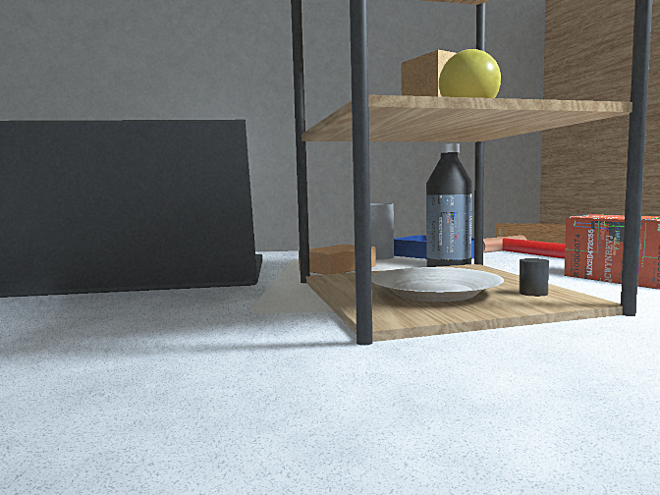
whats closer to the camera the cylinder at (533, 277) or the box at (334, 259) Answer: cylinder
Give me the depth of the ball at (469, 76). [cm] No need to be exact. Digits only. Answer: 44
In this picture, how far from the camera is the spot at (303, 311) (cm)? No need to be exact. Digits only. Answer: 50
Distance of the cylinder at (533, 277) relative to the box at (334, 259) (cm)? No need to be exact. Digits only. Answer: 30
How far from the camera would you say the plate at (436, 283) is (cm)? No need to be exact. Digits only. Answer: 57
Estimate how far from the lens the spot at (44, 257) is. [cm] No need to be exact. Digits only. Answer: 60
I'd like the distance from the camera to the spot at (558, 104). [cm] No need to be exact. Digits only. Answer: 41
Compute the depth of the spot at (499, 366) in camera coordinates. [cm] No need to be exact. Digits only. Answer: 34
